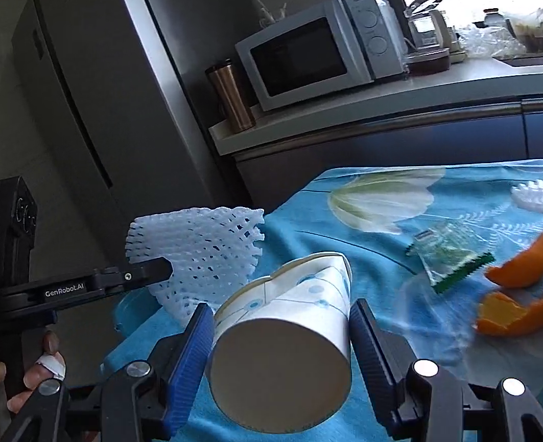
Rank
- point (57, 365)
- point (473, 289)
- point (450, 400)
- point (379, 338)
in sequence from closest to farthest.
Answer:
point (450, 400) → point (379, 338) → point (57, 365) → point (473, 289)

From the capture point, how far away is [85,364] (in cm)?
128.6

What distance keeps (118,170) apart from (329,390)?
108.5 centimetres

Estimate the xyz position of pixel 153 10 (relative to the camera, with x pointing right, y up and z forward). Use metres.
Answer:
(-0.328, 0.582, 0.682)

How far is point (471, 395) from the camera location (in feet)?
0.199

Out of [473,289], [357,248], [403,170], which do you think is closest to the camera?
[473,289]

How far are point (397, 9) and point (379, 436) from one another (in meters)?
1.217

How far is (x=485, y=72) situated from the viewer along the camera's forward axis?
0.494m

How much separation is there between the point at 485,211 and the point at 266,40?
0.774 metres

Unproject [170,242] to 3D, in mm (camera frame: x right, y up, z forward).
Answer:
(-78, -16, 232)

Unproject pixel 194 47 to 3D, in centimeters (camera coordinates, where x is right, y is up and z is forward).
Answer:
(-22.9, 51.1, 80.4)

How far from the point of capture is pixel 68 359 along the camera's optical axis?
3.992ft

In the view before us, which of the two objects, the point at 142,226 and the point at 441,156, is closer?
the point at 142,226

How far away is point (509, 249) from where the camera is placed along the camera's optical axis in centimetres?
21.1

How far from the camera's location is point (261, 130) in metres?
0.754

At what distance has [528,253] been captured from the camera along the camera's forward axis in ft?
0.555

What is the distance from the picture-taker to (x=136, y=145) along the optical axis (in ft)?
2.862

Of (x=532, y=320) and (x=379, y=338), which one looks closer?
(x=379, y=338)

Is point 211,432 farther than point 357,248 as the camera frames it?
No

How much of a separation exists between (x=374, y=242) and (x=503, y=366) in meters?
0.184

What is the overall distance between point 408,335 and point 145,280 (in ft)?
0.622

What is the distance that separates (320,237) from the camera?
35.2 centimetres

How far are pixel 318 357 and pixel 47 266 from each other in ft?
5.116
